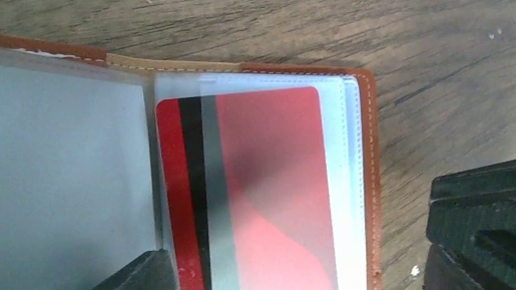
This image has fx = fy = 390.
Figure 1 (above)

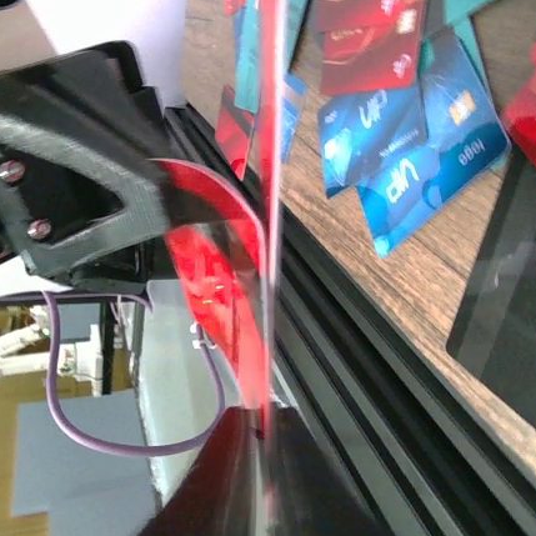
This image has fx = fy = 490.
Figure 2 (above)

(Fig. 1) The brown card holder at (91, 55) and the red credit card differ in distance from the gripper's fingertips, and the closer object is the red credit card.
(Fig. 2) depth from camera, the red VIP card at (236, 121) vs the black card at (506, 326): farther
